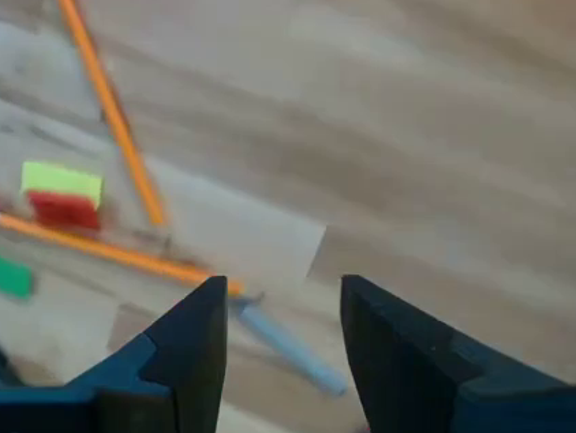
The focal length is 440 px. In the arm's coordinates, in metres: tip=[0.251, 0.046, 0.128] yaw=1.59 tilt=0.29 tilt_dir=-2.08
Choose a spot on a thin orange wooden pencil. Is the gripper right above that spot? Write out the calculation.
Thin orange wooden pencil: at (152, 204)
Going straight down, the gripper lands at: (332, 201)
Error right in the picture ≈ -0.101 m
Error up in the picture ≈ -0.005 m
Picture right, in the arm's axes = (cos(yaw), sin(yaw)) = (cos(1.59), sin(1.59)) = (-0.019, 1.000)
Picture up, in the arm's axes = (-sin(yaw), cos(yaw)) = (-1.000, -0.019)
Move = error right × picture right + error up × picture up = -0.101 × (-0.019, 1.000) + (-0.005) × (-1.000, -0.019) = (0.007, -0.101) m
Target = tip + move = (0.251, 0.046) + (0.007, -0.101) = (0.258, -0.055) m
Length of the move = √(0.007² + (-0.101)²) = 0.101 m
Lined up (within 0.02 m)? 0.101 ≥ 0.02, so no
